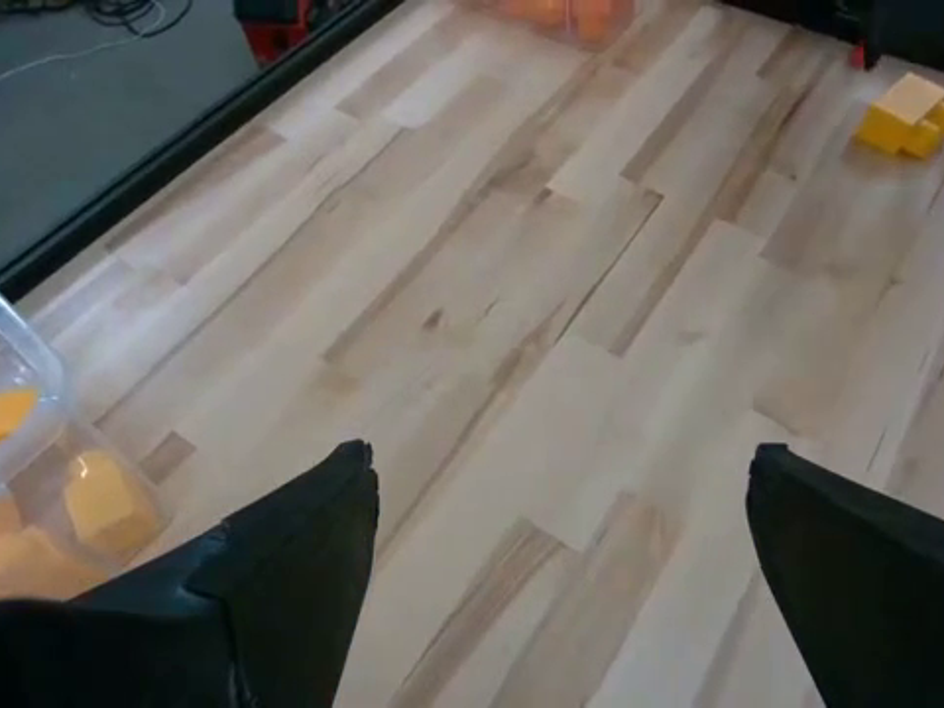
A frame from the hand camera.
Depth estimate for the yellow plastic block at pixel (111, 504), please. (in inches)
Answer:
14.0 in.
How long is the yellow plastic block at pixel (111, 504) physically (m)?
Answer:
0.057 m.
